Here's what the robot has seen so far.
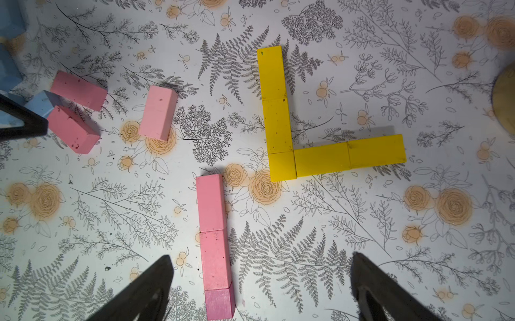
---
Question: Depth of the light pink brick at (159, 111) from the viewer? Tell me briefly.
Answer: I'd say 22.5 centimetres.

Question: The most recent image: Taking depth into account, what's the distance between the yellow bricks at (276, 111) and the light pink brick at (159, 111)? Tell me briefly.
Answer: That's roughly 14.5 centimetres.

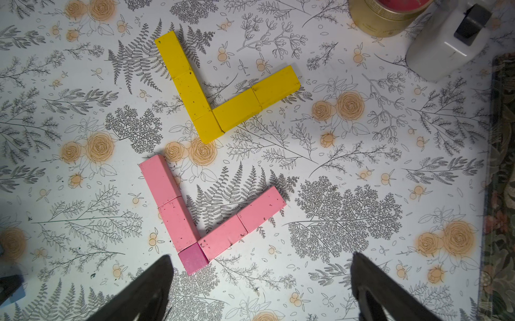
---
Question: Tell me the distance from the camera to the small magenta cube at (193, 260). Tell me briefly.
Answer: That's 23.4 centimetres.

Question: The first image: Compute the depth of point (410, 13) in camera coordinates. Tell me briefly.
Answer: Looks like 22.7 centimetres.

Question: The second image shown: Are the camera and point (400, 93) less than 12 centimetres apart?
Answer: No.

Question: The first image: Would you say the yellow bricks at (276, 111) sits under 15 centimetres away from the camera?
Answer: No.

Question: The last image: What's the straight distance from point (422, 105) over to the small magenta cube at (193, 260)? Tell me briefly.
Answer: Roughly 37.3 centimetres.

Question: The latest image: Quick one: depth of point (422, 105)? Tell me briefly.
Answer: Close to 25.7 centimetres.

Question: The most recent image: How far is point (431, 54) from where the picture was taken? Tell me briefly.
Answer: About 22.9 centimetres.

